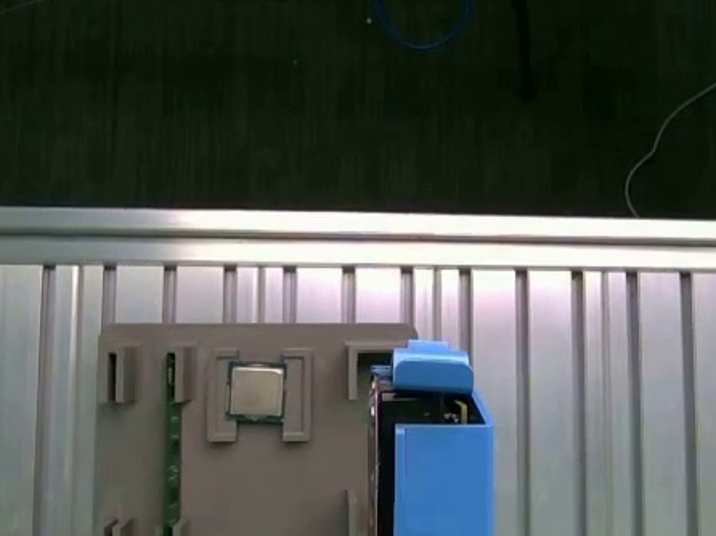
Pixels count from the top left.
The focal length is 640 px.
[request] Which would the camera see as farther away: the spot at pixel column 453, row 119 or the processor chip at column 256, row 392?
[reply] The spot at pixel column 453, row 119 is the farther one.
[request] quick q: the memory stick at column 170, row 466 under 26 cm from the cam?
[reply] nope
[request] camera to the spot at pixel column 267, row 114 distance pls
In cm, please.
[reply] It's roughly 126.2 cm from the lens.
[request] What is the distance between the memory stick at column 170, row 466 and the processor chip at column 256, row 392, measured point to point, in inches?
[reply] I'd say 2.8 in.
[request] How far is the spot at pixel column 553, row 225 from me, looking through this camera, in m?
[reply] It's 0.437 m away.
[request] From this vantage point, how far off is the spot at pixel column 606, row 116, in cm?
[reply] 128.7 cm, roughly.
